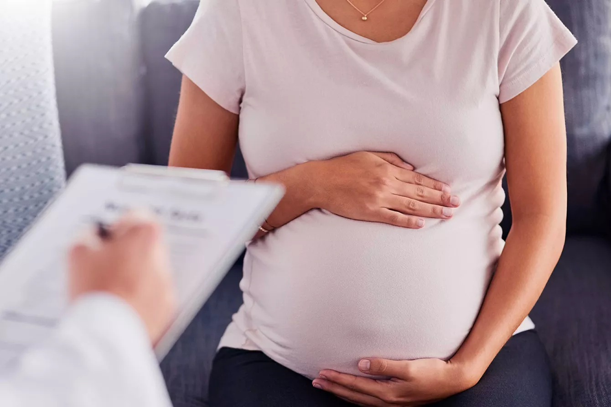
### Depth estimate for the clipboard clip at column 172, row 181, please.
The clipboard clip at column 172, row 181 lies at roughly 1.010 metres from the camera.

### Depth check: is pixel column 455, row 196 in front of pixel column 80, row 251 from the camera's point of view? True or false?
false

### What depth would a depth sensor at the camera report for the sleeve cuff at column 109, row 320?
The camera sees the sleeve cuff at column 109, row 320 at a depth of 0.892 metres.

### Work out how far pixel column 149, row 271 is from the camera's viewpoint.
Along the camera's viewing axis, pixel column 149, row 271 is 0.933 metres out.

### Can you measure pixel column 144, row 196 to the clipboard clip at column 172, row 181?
The actual distance between pixel column 144, row 196 and the clipboard clip at column 172, row 181 is close to 0.037 metres.

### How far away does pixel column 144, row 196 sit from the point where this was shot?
The scene depth at pixel column 144, row 196 is 1.003 metres.

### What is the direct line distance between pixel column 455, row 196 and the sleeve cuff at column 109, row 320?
Between pixel column 455, row 196 and the sleeve cuff at column 109, row 320, the distance is 0.646 metres.

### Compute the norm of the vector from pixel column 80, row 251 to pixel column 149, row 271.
The estimated distance from pixel column 149, row 271 to pixel column 80, row 251 is 0.087 metres.

